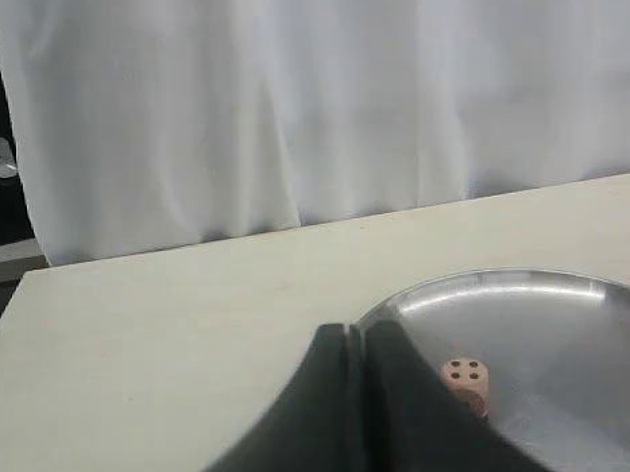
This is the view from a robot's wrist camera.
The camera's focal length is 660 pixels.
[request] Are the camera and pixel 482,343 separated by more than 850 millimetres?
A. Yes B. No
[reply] B
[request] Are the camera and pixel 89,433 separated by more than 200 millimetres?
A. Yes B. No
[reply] A
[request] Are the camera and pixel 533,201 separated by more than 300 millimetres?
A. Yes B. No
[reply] A
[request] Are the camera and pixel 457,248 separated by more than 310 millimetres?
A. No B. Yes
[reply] B
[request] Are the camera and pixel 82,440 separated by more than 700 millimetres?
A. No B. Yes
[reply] A
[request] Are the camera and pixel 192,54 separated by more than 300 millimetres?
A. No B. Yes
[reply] B
